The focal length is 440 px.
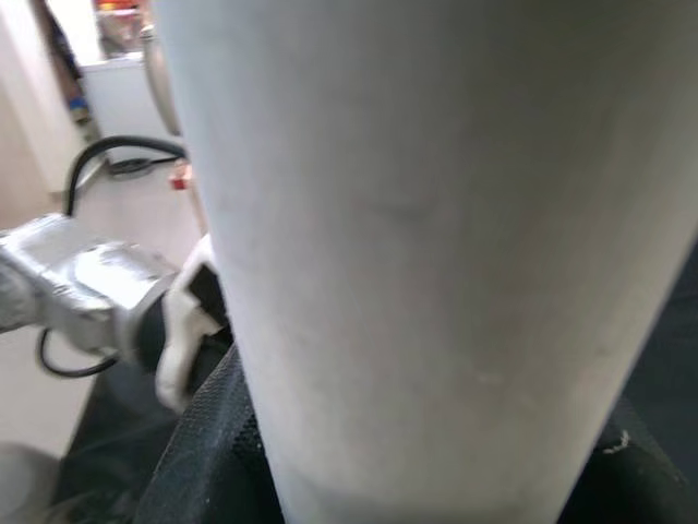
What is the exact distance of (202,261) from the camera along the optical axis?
178mm

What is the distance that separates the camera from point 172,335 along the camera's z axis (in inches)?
7.99

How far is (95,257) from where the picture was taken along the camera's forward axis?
256 mm

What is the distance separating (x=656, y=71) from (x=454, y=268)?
2.4 cm

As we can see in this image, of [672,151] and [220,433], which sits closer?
[672,151]

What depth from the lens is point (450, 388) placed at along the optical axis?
5.1cm

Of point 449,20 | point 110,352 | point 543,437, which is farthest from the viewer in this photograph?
point 110,352

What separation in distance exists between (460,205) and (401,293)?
0.01 meters

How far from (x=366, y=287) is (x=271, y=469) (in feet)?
0.11

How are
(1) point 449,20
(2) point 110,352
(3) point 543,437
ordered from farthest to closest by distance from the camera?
(2) point 110,352
(3) point 543,437
(1) point 449,20

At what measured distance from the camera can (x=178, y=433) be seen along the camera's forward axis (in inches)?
2.50

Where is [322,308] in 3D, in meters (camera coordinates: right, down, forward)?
(-0.002, 0.005, 0.049)

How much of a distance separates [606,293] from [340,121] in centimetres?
3.3

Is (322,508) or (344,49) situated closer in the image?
(344,49)

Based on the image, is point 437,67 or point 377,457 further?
point 377,457

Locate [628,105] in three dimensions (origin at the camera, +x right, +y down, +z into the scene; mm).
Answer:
(24, -14, 37)

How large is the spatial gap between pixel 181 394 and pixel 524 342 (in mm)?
196

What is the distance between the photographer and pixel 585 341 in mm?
49

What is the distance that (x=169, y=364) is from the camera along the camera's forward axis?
20.4cm

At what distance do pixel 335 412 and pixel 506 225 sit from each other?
31mm

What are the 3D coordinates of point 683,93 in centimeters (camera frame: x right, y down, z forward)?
(2.9, -1.5, 3.8)

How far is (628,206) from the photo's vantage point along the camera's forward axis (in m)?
0.04

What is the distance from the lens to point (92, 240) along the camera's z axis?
0.27 m
